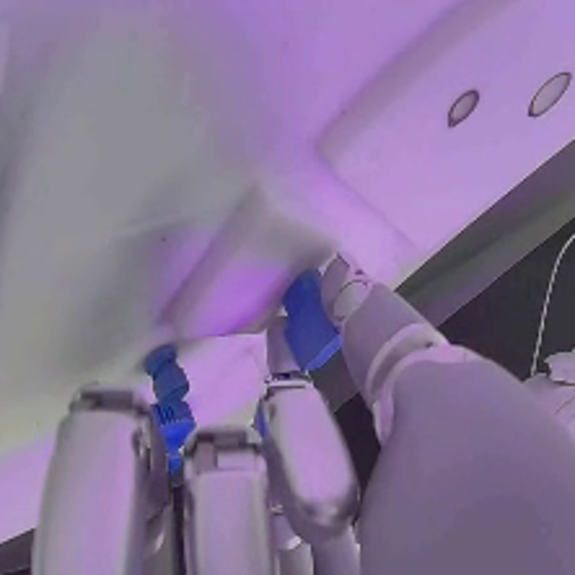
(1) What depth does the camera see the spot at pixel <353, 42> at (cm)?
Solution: 7 centimeters
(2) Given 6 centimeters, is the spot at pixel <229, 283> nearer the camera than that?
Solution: no
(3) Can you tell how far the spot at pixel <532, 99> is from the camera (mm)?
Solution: 109 millimeters
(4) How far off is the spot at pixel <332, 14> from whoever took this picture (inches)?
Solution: 3 inches
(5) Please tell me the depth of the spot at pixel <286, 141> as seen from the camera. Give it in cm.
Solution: 9 centimeters
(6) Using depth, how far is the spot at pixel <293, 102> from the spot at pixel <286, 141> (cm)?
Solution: 1 centimeter
